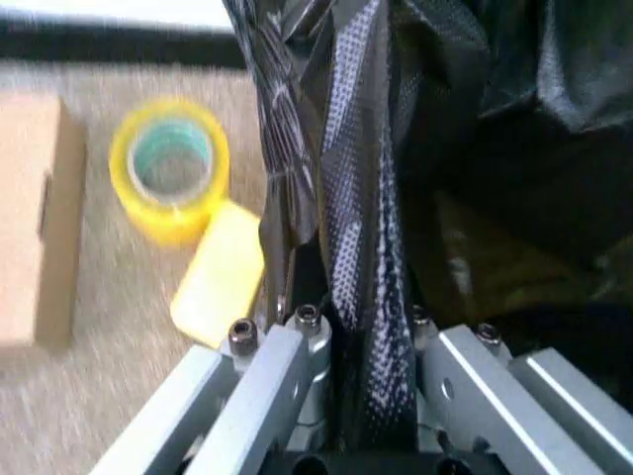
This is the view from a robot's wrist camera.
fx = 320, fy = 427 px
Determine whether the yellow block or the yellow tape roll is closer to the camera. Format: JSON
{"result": "yellow block"}
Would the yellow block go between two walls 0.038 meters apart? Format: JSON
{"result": false}
